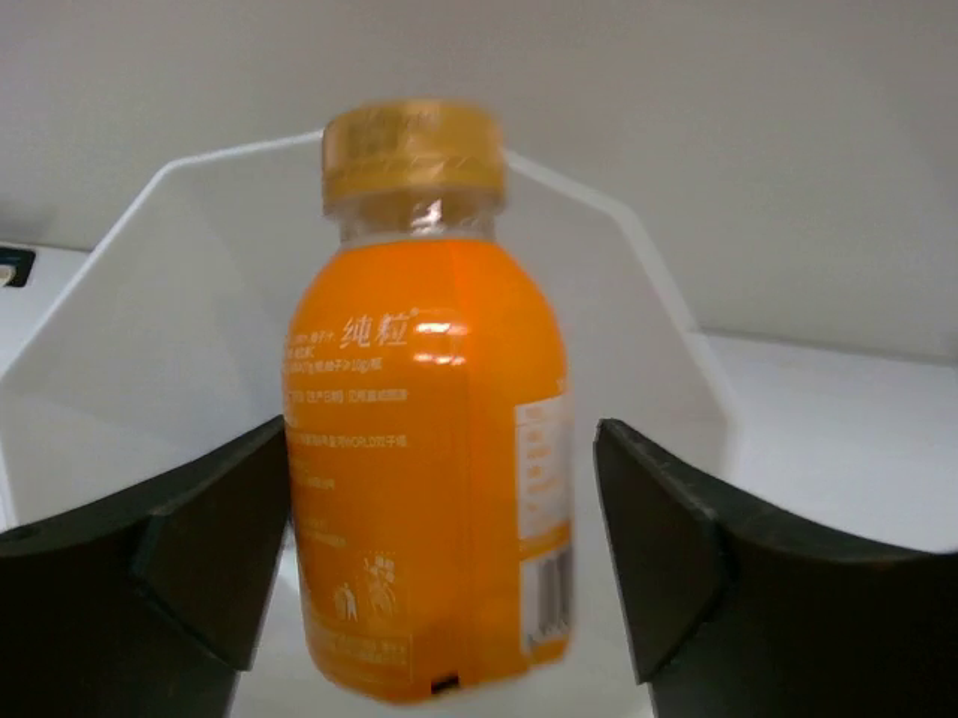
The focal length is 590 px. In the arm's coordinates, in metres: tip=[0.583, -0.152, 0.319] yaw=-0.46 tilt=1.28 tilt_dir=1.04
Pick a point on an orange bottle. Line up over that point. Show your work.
Orange bottle: pixel (427, 449)
Spot straight below the gripper: (446, 430)
Offset right in the picture ~ -0.010 m
Offset up in the picture ~ -0.014 m
Picture right, in the arm's axes = (cos(yaw), sin(yaw)) = (cos(-0.46), sin(-0.46)) = (0.896, -0.444)
Picture up, in the arm's axes = (-sin(yaw), cos(yaw)) = (0.444, 0.896)
Move = offset right * picture right + offset up * picture up = -0.010 * (0.896, -0.444) + (-0.014) * (0.444, 0.896) = (-0.015, -0.008) m
New position = tip + move = (0.583, -0.152) + (-0.015, -0.008) = (0.568, -0.160) m
Distance to move = sqrt((-0.015)**2 + (-0.008)**2) = 0.017 m
Already lined up (within 0.02 m)? 0.017 < 0.02, so yes
